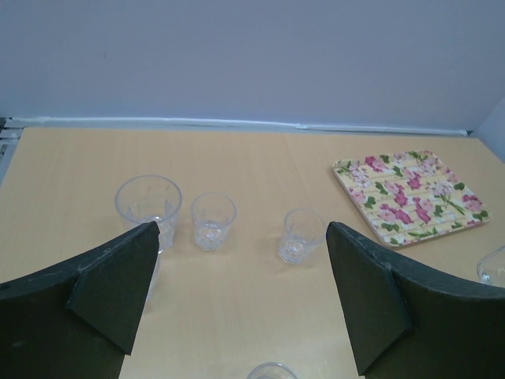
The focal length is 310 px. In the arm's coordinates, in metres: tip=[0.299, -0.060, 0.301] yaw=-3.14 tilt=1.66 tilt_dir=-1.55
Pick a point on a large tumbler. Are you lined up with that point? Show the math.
Large tumbler: pixel (148, 207)
Where the gripper would land if it went straight down: below the picture
Offset right in the picture ≈ -0.110 m
Offset up in the picture ≈ 0.220 m
Picture right, in the arm's axes = (cos(yaw), sin(yaw)) = (cos(-3.14), sin(-3.14)) = (-1.000, -0.002)
Picture up, in the arm's axes = (-sin(yaw), cos(yaw)) = (0.002, -1.000)
Move = offset right · picture right + offset up · picture up = -0.110 · (-1.000, -0.002) + 0.220 · (0.002, -1.000) = (0.110, -0.220) m
New position = tip + move = (0.299, -0.060) + (0.110, -0.220) = (0.409, -0.280) m
Length of the move = √(0.110² + (-0.220)²) = 0.246 m
Lined up (within 0.02 m)? 0.246 ≥ 0.02, so no
